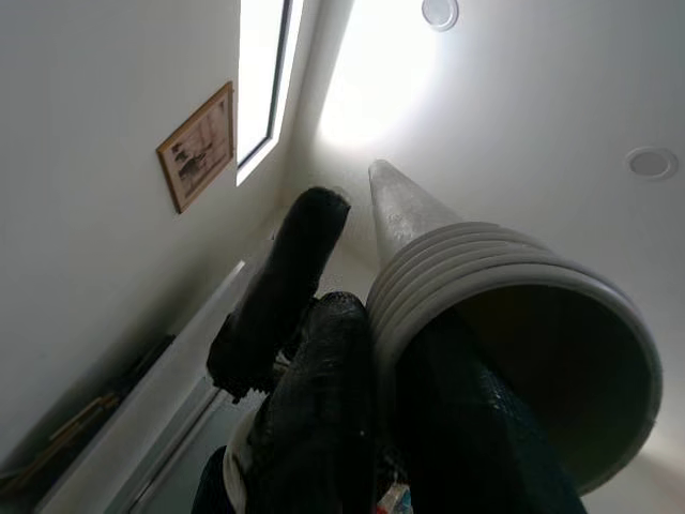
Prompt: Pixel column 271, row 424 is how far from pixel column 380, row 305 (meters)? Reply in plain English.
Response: Roughly 0.027 m in a straight line.

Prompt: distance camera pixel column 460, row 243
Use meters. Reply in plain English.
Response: Around 0.081 m.

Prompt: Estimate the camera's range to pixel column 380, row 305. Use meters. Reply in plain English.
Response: That's 0.078 m.

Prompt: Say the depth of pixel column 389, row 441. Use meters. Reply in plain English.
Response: It's roughly 0.067 m from the lens.

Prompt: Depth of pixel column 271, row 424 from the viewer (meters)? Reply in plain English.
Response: Approximately 0.066 m.

